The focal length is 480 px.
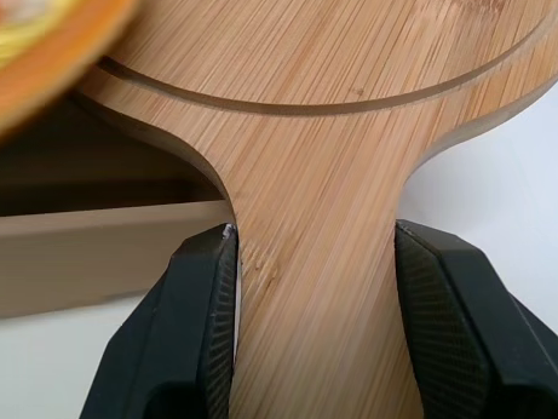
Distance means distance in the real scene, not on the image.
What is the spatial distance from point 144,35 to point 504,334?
0.12m

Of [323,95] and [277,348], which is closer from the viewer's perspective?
[277,348]

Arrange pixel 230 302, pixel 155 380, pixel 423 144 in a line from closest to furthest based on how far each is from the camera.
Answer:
pixel 155 380 < pixel 230 302 < pixel 423 144

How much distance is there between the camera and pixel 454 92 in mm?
124

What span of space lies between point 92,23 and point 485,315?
0.343 ft

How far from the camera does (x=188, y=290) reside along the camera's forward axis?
72 mm

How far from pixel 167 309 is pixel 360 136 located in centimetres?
6.7

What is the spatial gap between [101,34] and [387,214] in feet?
0.26

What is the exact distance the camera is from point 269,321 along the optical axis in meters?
0.09

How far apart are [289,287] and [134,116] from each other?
0.193ft

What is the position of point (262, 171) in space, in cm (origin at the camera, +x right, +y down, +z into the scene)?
(-0.4, -0.9, 11.1)

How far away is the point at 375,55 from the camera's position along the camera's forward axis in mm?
128

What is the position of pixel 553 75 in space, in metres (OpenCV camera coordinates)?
(0.076, -0.037, 0.129)

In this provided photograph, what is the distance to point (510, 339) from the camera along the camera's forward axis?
6.3 centimetres

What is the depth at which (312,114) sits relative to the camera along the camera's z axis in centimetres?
12.0

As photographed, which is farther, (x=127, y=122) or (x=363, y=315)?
(x=127, y=122)

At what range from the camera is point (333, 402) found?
0.280 feet

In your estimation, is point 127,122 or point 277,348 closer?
point 277,348

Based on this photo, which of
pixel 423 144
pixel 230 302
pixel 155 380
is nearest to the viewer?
pixel 155 380

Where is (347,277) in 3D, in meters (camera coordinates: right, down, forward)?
(0.014, 0.014, 0.097)

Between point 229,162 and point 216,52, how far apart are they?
0.04 meters

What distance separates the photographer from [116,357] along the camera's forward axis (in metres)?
0.06

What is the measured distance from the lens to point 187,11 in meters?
0.14
